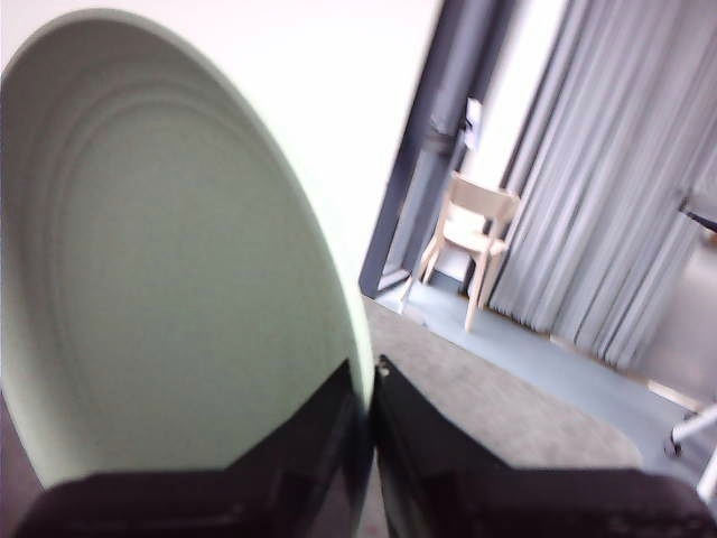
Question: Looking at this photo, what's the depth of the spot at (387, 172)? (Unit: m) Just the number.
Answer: 1.542

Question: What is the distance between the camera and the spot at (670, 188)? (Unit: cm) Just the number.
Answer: 269.5

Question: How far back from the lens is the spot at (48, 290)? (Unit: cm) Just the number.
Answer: 19.9

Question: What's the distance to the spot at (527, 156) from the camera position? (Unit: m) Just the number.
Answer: 2.978

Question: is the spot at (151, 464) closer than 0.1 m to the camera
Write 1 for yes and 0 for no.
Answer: 0

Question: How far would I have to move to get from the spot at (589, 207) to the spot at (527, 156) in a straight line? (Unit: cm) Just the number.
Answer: 46.0

